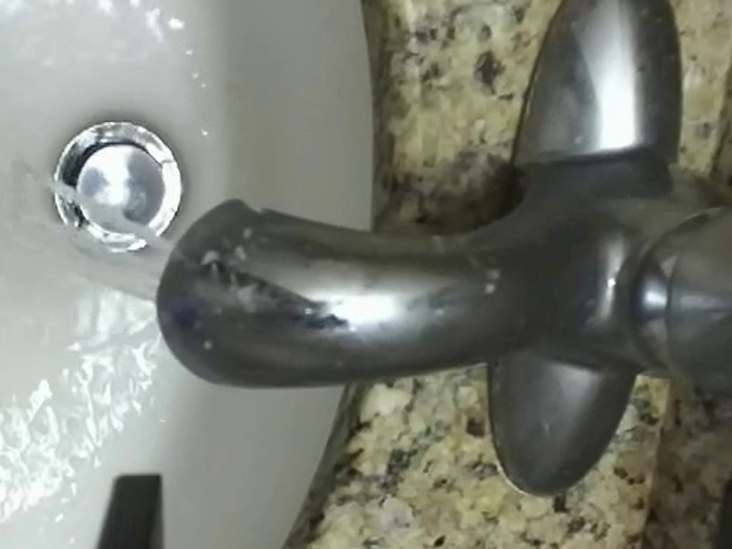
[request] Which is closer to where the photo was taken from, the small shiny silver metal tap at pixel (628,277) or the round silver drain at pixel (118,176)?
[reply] The small shiny silver metal tap sits closer.
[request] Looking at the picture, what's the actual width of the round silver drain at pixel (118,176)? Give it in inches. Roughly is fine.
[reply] I'd put it at 2 in.
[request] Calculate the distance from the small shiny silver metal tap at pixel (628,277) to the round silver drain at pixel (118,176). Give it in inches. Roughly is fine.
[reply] They're about 9 in apart.
